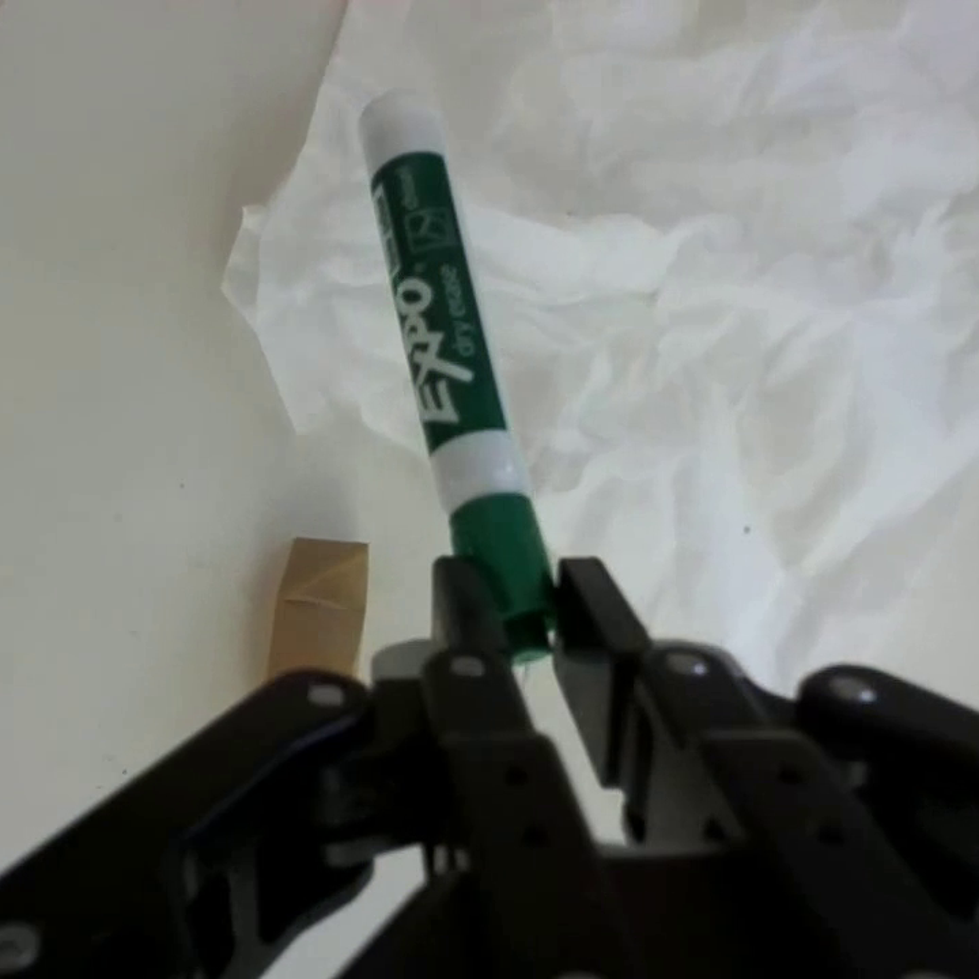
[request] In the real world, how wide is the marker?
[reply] 1.6 cm
